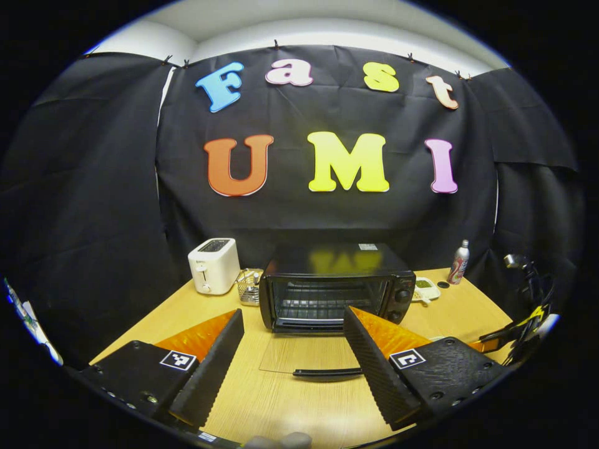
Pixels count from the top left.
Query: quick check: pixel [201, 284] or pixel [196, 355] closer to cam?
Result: Pixel [196, 355].
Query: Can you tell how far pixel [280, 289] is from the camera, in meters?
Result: Approximately 0.438 meters.
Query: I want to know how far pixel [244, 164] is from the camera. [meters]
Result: Approximately 0.739 meters.
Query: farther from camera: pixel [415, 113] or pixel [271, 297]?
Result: Pixel [415, 113].
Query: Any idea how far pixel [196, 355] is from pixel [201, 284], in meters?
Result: Approximately 0.536 meters.
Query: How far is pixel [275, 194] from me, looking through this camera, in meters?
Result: Approximately 0.749 meters.
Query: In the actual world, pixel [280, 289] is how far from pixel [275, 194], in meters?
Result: Approximately 0.434 meters.
